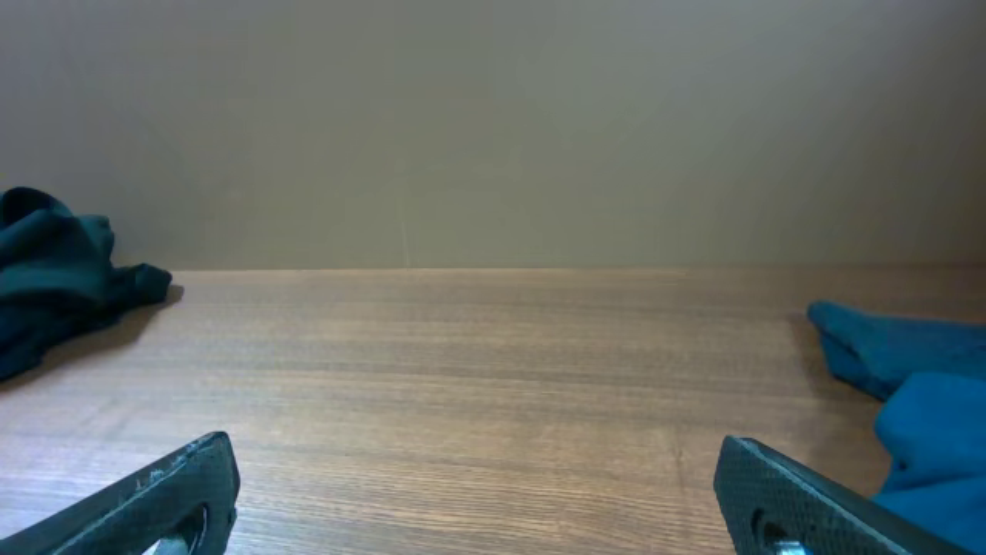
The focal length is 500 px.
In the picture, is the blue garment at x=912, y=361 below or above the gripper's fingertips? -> Above
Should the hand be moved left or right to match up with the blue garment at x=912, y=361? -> Right
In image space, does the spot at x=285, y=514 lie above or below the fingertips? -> Below
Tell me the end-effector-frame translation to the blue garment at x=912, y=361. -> Right: 284 mm, then down: 119 mm, then forward: 209 mm
